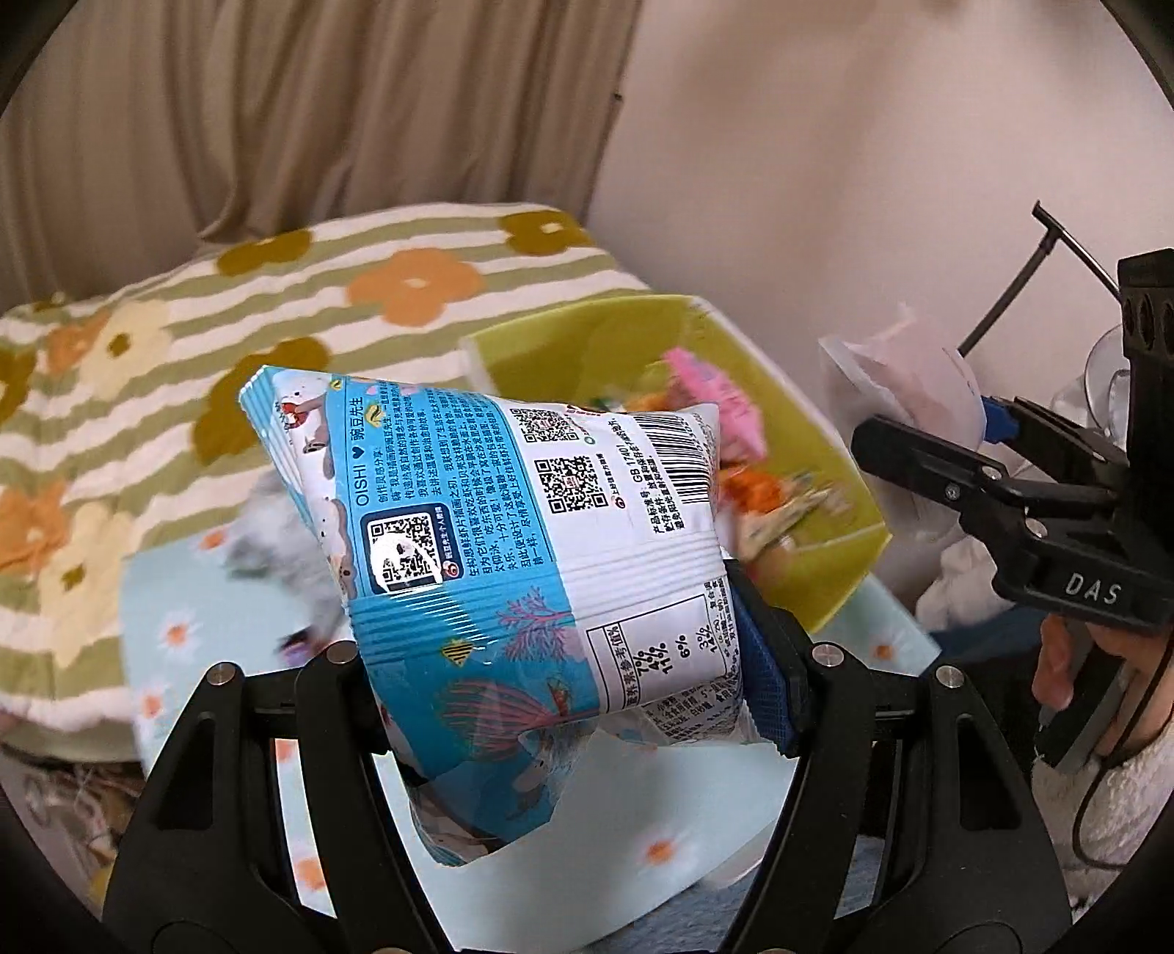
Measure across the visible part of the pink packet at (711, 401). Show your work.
Actual size ≈ 13.3 cm
Opposite edges: (668, 351), (761, 459)
Apparent size = sqrt((761 - 668)^2 + (459 - 351)^2) = 143 px
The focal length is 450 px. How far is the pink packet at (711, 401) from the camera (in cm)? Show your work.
Depth = focal length * actual size / apparent size = 450 * 13.3 / 143 = 41.9 cm
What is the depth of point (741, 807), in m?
0.285
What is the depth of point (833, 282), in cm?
83.3
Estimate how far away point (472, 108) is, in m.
1.033
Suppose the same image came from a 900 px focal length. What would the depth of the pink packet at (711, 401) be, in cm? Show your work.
Depth = focal length * actual size / apparent size = 900 * 13.3 / 143 = 83.7 cm
